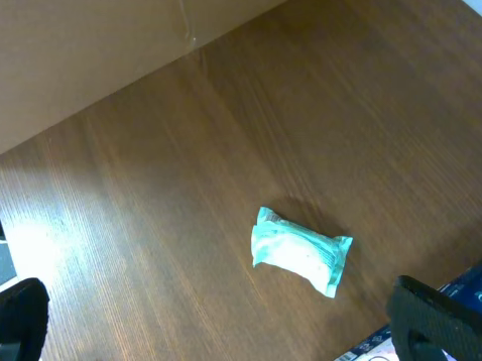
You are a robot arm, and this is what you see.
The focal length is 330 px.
forward reach from fingertips to the teal packet at (x=299, y=249): 0.241 m
L/R offset from the gripper to the teal packet at (x=299, y=249): 0.082 m right
